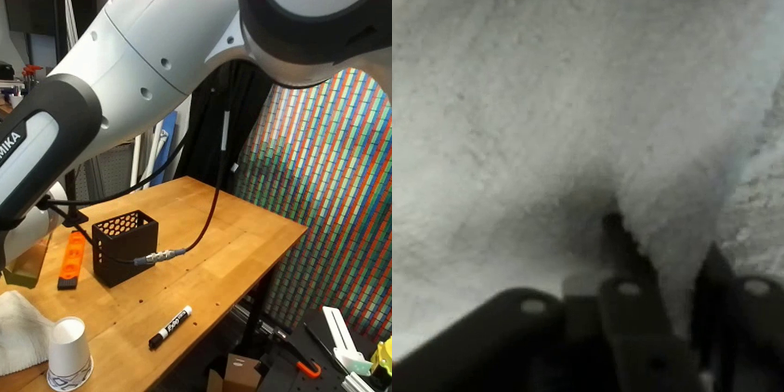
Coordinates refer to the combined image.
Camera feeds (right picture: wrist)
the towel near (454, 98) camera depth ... 154 mm
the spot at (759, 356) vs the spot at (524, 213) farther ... The spot at (524, 213)
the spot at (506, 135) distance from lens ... 158 mm
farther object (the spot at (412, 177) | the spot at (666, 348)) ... The spot at (412, 177)
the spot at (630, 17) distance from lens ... 149 mm
